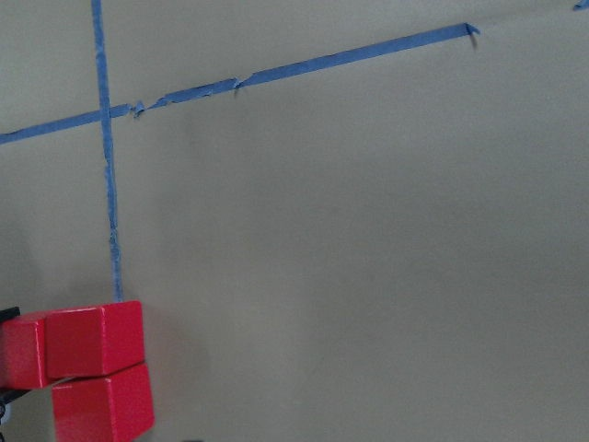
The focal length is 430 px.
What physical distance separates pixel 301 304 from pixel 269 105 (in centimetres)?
16.2

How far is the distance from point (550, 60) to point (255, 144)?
22.5cm

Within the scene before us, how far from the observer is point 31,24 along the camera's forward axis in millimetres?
411

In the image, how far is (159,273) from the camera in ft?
1.17

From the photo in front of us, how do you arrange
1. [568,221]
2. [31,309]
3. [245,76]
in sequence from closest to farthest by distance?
[568,221]
[245,76]
[31,309]

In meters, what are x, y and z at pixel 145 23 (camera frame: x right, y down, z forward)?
(-0.134, -0.176, 0.381)

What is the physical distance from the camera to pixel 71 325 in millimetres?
312

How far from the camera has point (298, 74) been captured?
0.34 meters

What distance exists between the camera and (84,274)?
37.2 centimetres

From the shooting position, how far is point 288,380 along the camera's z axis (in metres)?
0.32

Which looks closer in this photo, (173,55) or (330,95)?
(330,95)

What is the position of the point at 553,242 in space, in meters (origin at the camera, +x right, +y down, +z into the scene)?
(0.177, 0.016, 0.291)

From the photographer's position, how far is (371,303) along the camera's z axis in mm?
315

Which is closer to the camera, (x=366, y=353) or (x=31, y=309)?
(x=366, y=353)

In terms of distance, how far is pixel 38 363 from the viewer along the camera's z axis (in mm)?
308

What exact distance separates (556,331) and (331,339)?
0.15 meters

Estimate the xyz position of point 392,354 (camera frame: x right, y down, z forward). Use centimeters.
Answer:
(7.0, 9.8, 30.9)

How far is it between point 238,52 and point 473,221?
232mm

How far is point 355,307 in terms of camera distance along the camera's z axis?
318 millimetres

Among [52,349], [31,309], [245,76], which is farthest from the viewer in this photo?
[31,309]

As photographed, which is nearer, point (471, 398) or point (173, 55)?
point (471, 398)

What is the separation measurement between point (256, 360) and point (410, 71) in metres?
0.25

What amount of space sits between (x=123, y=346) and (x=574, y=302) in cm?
32.5
